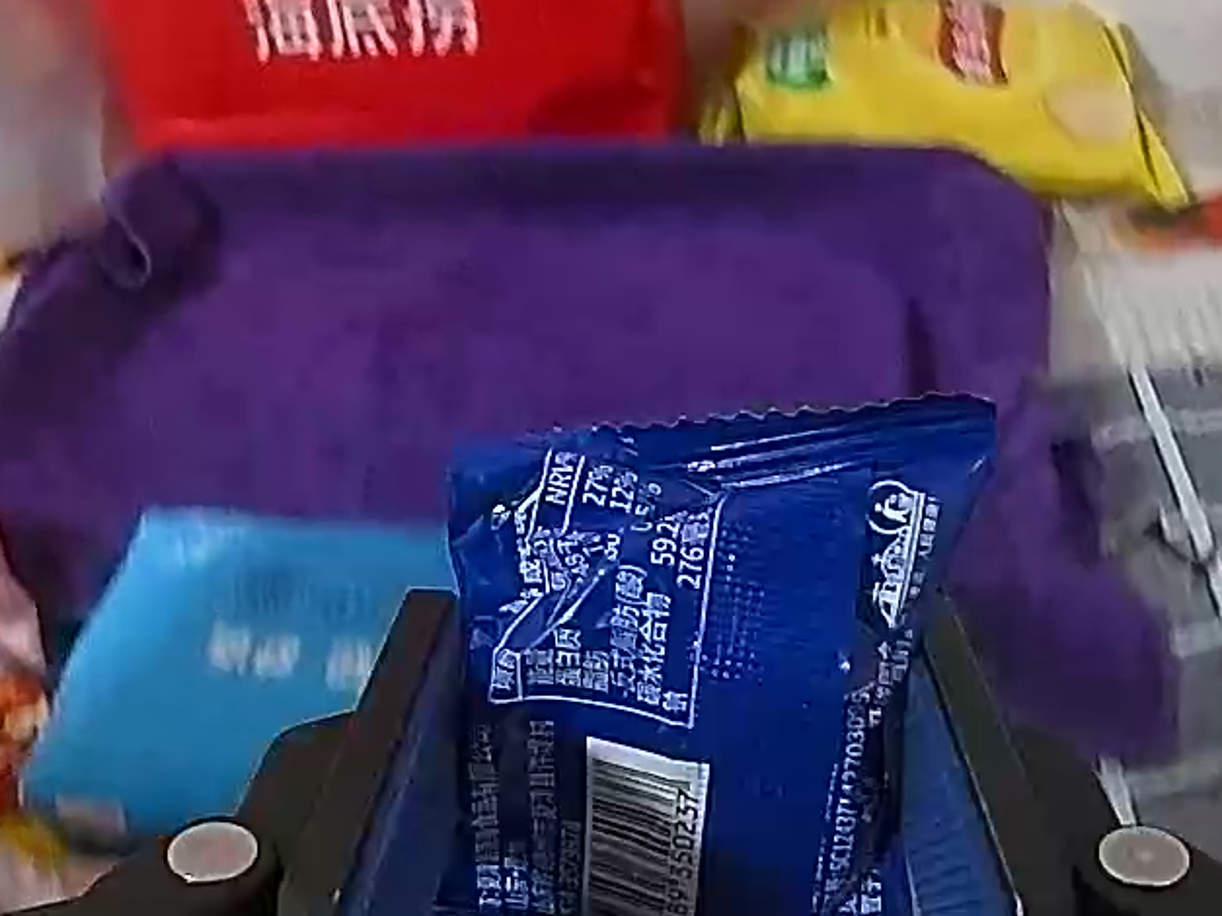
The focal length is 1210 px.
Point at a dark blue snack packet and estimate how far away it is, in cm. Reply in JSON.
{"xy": [692, 609], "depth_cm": 10.4}
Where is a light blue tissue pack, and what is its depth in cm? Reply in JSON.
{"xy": [227, 626], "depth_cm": 24.3}
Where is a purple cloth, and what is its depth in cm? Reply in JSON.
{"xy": [269, 336], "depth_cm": 42.3}
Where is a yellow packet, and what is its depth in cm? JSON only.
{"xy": [1028, 88], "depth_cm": 45.7}
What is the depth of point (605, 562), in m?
0.107
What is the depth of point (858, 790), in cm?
10.0
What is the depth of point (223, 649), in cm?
23.9
